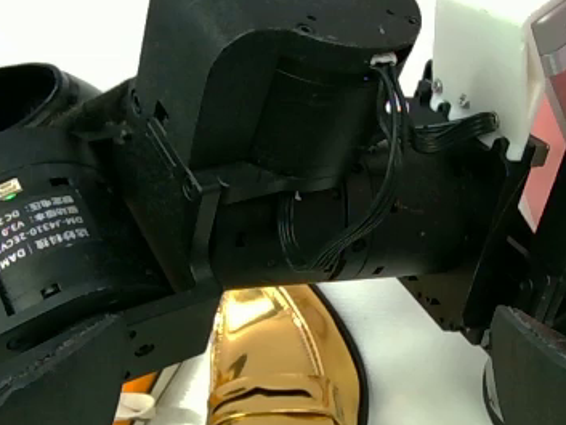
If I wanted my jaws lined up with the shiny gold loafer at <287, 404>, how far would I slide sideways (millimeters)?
18 millimeters left
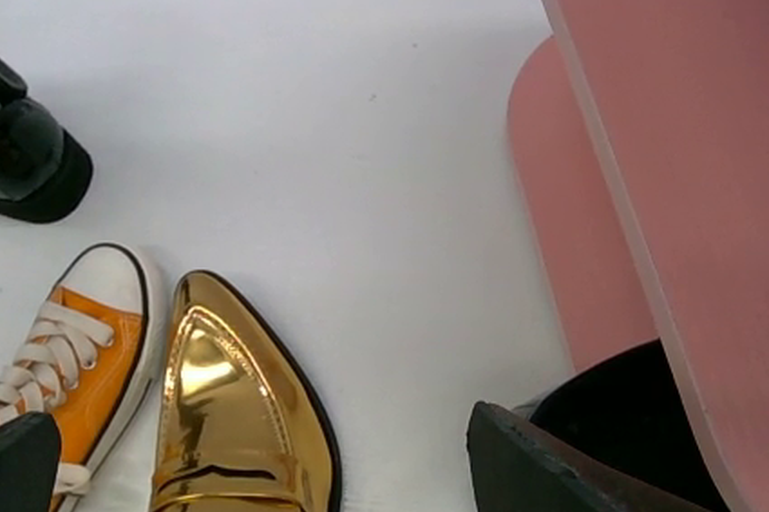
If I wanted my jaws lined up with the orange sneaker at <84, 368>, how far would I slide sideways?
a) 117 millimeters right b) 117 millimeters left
b
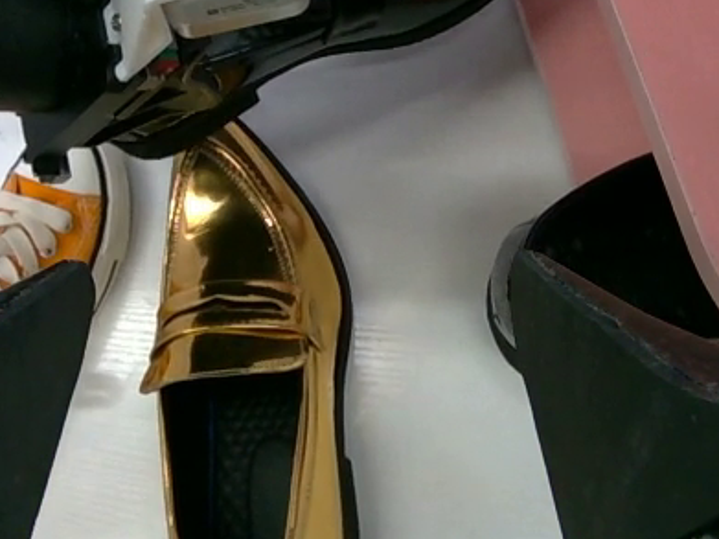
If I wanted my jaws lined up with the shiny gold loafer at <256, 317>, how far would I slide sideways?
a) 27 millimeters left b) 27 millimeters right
a
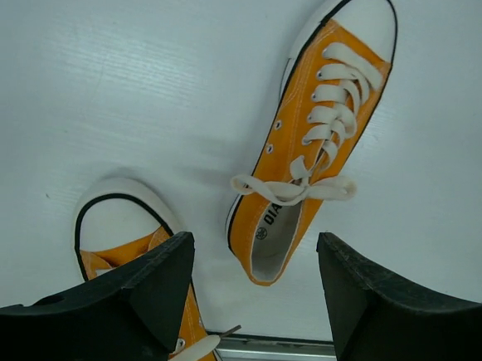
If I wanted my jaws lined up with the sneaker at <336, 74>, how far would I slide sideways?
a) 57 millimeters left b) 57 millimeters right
b
